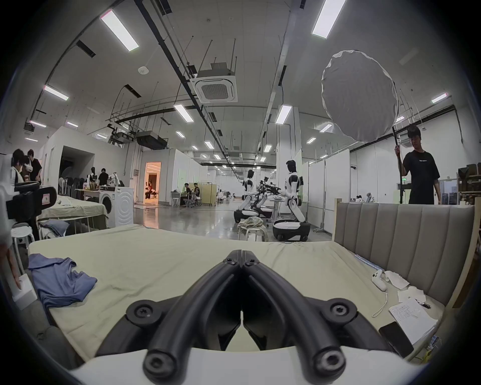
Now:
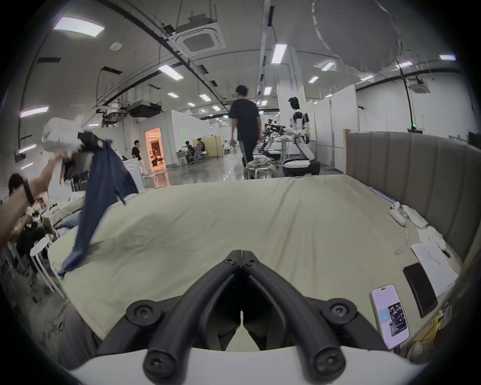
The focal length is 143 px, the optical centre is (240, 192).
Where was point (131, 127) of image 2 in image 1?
[134, 153]
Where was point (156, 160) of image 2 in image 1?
[150, 192]
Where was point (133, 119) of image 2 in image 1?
[138, 146]
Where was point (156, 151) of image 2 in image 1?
[152, 184]
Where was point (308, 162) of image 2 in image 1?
[298, 224]
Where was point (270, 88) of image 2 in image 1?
[270, 146]
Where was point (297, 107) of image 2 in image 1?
[293, 170]
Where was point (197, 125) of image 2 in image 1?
[196, 169]
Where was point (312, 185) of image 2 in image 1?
[301, 252]
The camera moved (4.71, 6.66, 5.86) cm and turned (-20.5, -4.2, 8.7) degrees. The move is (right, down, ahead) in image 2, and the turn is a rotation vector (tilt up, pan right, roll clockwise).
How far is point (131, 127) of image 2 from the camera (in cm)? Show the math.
Same point in image 1: (134, 153)
Lens distortion: too large to triangulate
Estimated depth ≈ 572.0 cm
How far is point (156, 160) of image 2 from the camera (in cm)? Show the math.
Same point in image 1: (150, 192)
Lens distortion: too large to triangulate
Estimated depth ≈ 713.9 cm
